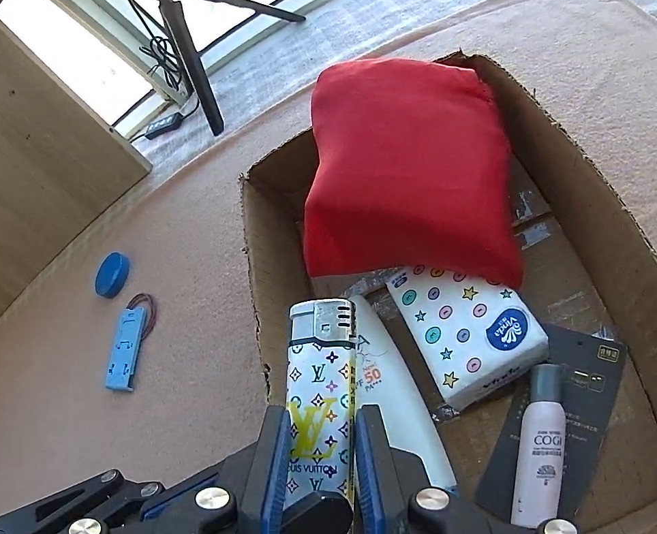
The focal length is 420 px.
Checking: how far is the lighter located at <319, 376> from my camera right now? Approx. 4.9 in
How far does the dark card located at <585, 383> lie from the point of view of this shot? Approx. 6.4 in
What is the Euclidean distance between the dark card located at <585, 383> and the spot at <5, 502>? Approx. 26.0 in
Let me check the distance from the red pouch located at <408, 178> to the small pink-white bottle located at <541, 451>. Approx. 5.1 in
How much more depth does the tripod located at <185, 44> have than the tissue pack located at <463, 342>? Approx. 7.9 in
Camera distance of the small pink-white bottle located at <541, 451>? Approx. 5.7 in
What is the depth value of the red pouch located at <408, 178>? Approx. 7.2 in
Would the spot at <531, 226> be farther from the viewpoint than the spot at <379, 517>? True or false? True
